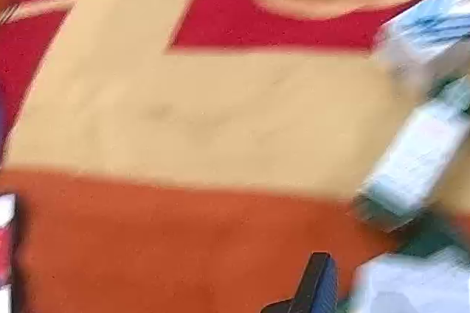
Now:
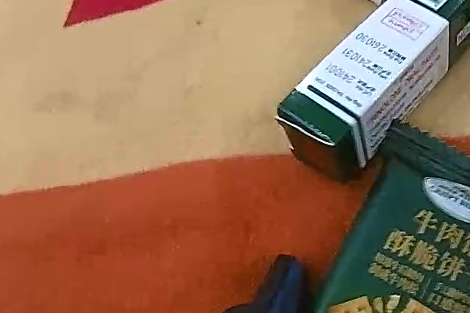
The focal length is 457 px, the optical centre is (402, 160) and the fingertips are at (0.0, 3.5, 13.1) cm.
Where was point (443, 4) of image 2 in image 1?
[468, 107]
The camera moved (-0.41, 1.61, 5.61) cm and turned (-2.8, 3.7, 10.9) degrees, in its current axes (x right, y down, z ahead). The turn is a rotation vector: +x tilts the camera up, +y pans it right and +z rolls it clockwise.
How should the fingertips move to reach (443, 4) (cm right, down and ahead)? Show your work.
In image 1: (468, 107)
Lens distortion: too large to triangulate
Estimated depth ≈ 13.2 cm
Right of the camera ≈ 1.2 cm
Down from the camera ≈ -4.7 cm
From the fingertips = (right, down, depth) - fingertips = (1.2, -4.7, 13.2) - (0.0, 3.5, 13.1) = (1.2, -8.2, 0.1) cm
Would closing now pinch that exact spot? no
